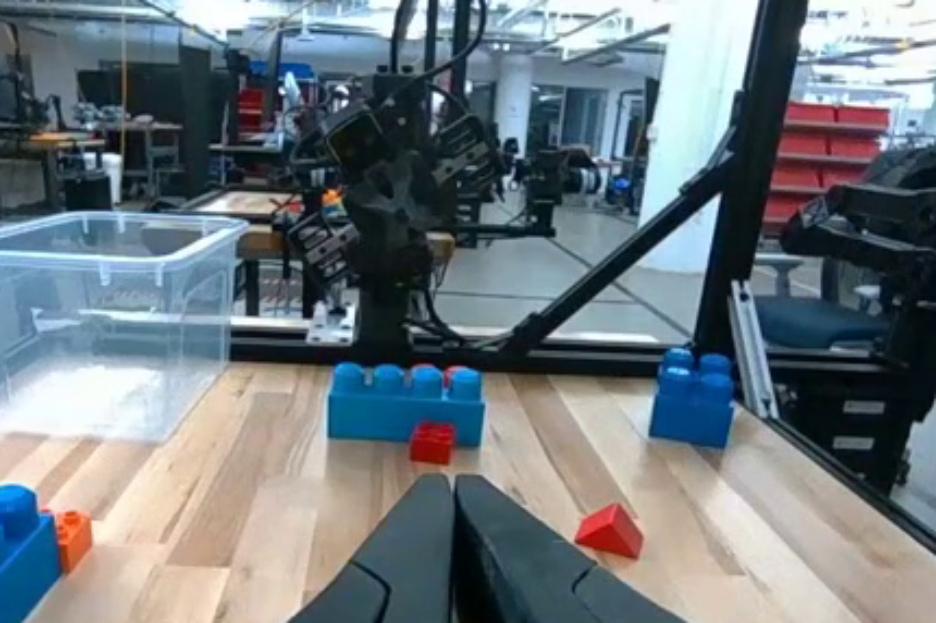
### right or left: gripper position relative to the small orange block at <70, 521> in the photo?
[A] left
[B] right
[B]

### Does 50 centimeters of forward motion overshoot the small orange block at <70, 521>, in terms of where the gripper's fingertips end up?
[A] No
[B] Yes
[B]

